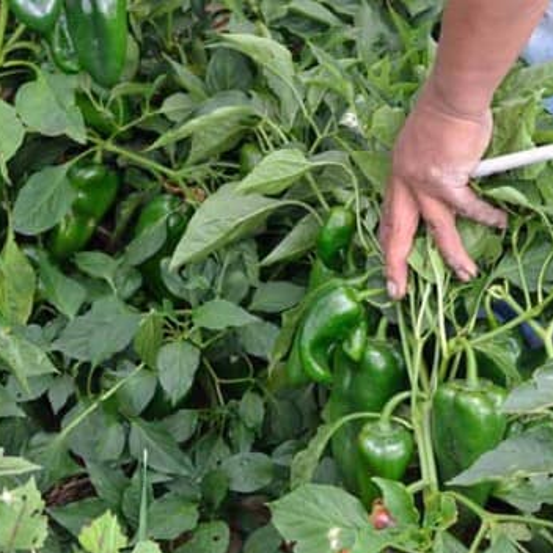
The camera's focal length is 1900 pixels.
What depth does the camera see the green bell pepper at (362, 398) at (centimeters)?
162.3 cm.

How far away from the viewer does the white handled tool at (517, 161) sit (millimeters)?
1593 mm.

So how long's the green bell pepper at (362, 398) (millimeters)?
132 mm.

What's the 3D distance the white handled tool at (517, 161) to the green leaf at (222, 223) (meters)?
0.278 m.

